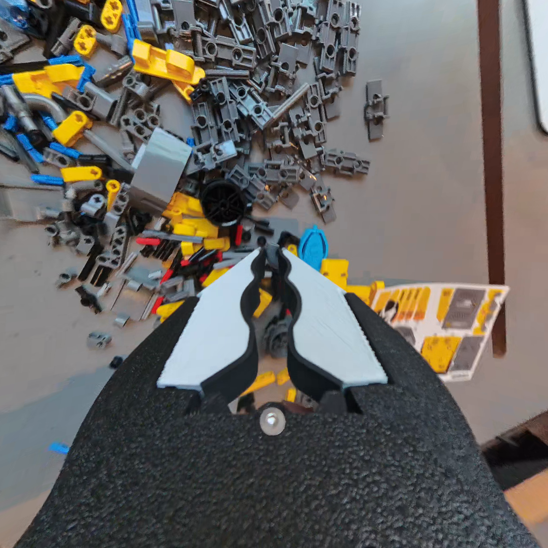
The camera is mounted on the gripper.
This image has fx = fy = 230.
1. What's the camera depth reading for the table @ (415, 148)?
Approx. 0.193 m.
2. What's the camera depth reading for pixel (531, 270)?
Approx. 0.260 m.
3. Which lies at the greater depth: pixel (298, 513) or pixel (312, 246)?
Pixel (312, 246).
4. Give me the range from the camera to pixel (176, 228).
Approx. 0.169 m.
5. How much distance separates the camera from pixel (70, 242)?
Approx. 0.160 m.
